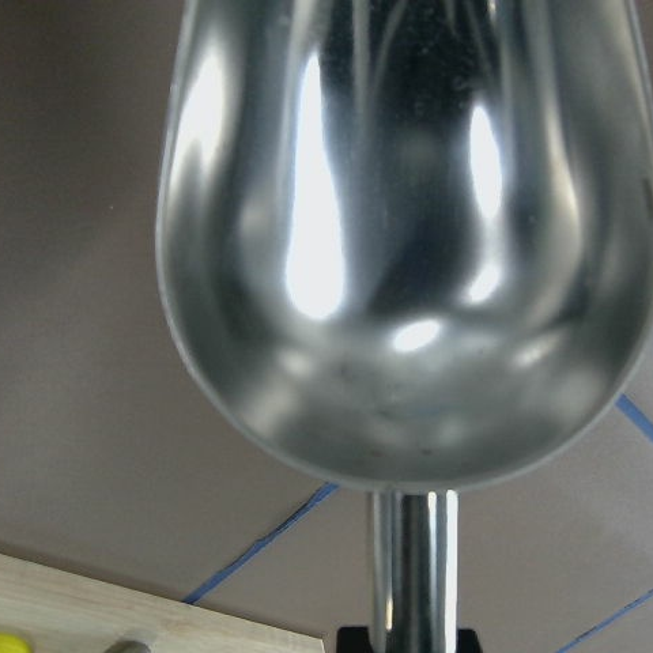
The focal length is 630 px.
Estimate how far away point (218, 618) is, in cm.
49.2
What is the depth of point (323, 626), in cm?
54.1
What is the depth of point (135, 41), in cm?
25.7
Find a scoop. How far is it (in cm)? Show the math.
Location: (414, 231)
Edges: (170, 326), (648, 326)
Apparent span = 648 - 170 = 478 px
True span: about 11.0 cm
Depth = focal length * true span / apparent span = 630 * 11.0 / 478 = 14.5 cm
